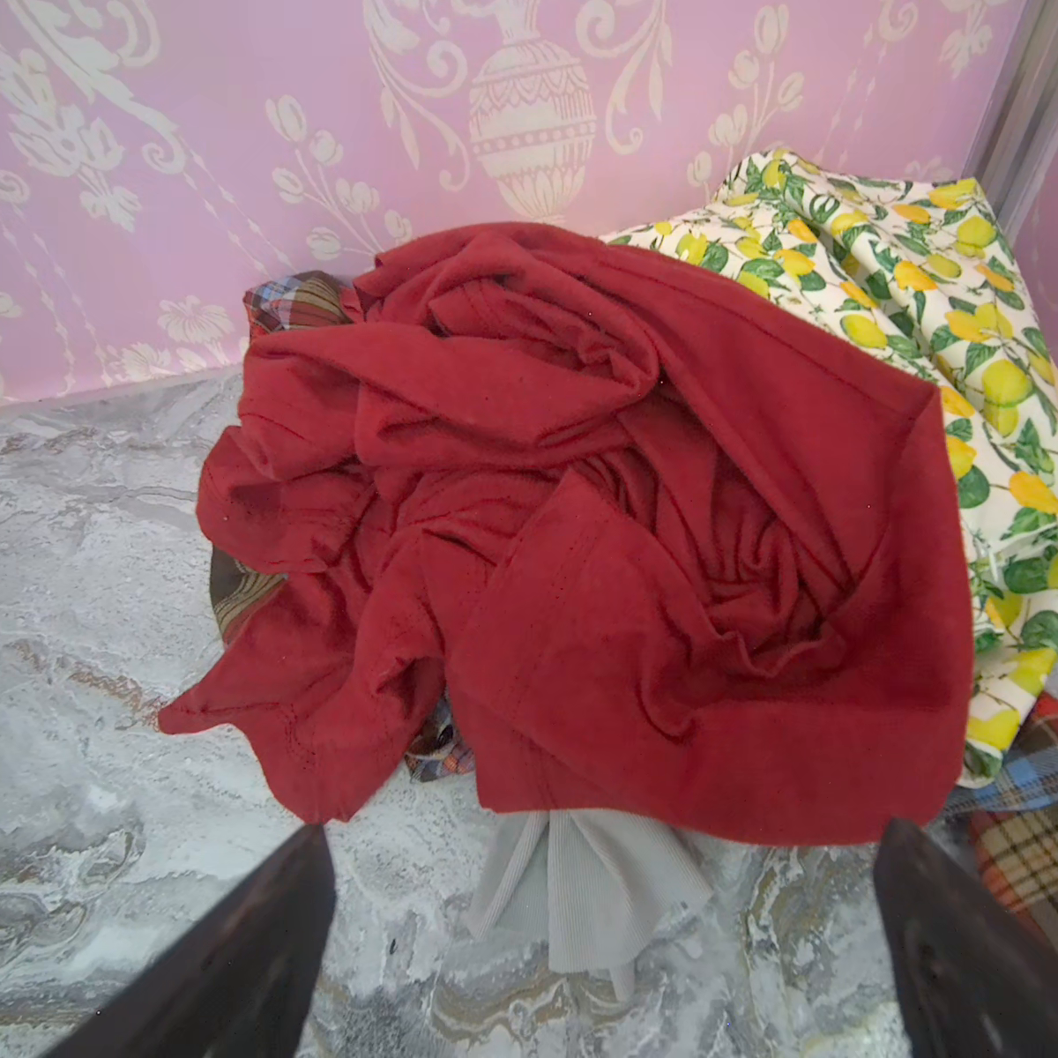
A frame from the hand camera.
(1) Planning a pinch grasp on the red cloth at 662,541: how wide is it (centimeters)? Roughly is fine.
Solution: Probably around 22 cm.
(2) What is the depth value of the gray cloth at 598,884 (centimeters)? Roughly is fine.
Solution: Approximately 22 cm.
